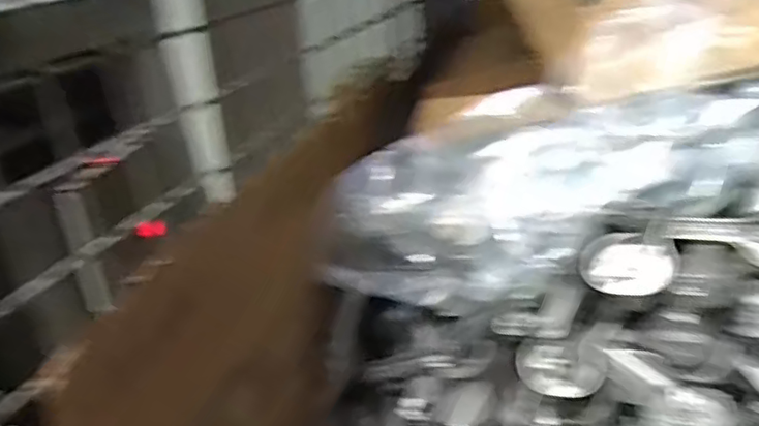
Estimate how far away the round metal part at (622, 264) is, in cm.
54.7
